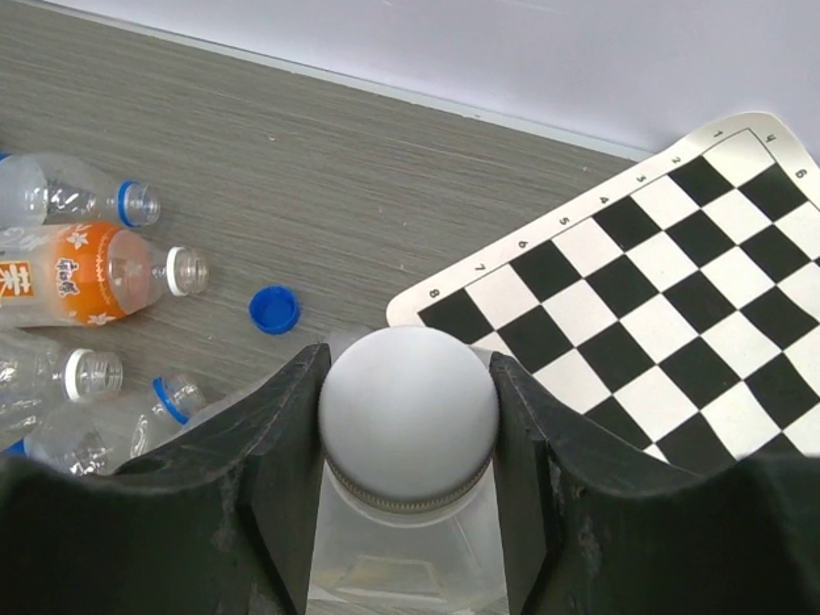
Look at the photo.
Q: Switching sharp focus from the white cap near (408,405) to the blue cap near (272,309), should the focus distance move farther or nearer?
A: Farther
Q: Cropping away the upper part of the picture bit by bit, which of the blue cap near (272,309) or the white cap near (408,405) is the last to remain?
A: The white cap
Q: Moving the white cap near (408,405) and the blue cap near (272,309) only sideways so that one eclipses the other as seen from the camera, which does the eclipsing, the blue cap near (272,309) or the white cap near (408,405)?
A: The white cap
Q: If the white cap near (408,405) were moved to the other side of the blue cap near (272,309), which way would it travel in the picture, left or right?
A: Left
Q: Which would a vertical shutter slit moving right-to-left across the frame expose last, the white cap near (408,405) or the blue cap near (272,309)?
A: The blue cap
